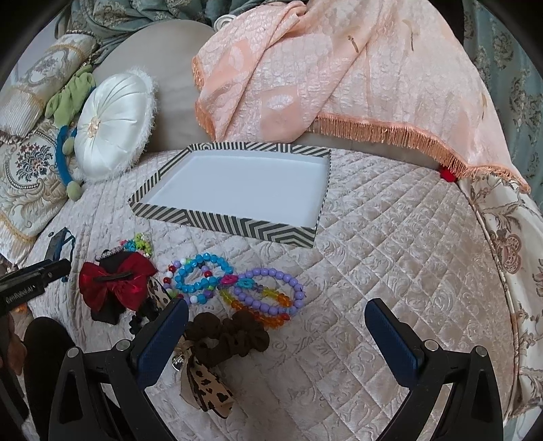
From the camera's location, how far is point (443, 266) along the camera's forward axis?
8.62 inches

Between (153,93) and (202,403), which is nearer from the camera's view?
(202,403)

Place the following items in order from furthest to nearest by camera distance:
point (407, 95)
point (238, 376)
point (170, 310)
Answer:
point (407, 95)
point (238, 376)
point (170, 310)

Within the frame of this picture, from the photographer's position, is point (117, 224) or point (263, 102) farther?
point (263, 102)

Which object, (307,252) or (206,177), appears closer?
(307,252)

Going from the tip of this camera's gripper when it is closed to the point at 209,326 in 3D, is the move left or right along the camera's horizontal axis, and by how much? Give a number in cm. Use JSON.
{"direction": "left", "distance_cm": 6.0}

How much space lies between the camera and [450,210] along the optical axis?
298 millimetres

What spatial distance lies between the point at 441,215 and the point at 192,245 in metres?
0.417

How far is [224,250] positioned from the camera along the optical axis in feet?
0.878

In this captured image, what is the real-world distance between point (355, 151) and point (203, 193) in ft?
1.199

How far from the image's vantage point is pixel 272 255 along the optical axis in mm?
257

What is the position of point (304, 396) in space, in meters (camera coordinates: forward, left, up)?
(0.144, -0.028, -0.136)

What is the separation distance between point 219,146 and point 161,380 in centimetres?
44.2

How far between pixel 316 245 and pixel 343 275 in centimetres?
5.4

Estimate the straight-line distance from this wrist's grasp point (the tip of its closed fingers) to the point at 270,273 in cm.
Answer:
10.3

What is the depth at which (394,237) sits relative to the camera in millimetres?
262

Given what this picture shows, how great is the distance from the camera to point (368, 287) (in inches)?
8.49

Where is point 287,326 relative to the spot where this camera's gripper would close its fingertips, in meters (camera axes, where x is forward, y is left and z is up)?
(0.064, -0.013, -0.048)

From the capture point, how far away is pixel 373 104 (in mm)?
344

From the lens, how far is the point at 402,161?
42.6 cm

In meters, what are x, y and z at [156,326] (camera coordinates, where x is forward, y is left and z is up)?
(0.076, 0.051, -0.038)

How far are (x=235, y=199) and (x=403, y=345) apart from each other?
0.311 meters

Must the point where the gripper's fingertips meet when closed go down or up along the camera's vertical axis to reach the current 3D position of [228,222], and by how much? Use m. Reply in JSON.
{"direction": "up", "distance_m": 0.059}

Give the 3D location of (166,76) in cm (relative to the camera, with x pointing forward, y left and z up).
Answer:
(41.8, 31.8, 49.1)

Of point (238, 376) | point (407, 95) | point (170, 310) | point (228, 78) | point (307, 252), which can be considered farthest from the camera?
point (228, 78)

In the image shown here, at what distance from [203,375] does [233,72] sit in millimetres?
555

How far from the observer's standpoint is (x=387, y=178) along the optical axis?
363 millimetres
